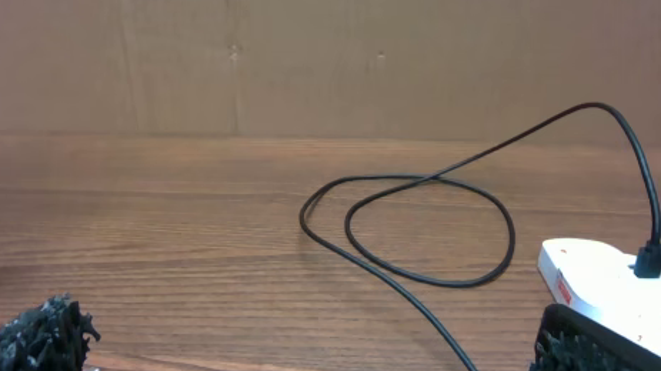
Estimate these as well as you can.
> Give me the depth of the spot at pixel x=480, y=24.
0.550 m
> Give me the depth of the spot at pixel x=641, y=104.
0.583 m
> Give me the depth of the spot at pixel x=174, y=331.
0.332 m
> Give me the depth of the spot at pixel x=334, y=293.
0.366 m
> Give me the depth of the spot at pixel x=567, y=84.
0.577 m
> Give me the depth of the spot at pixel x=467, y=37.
0.558 m
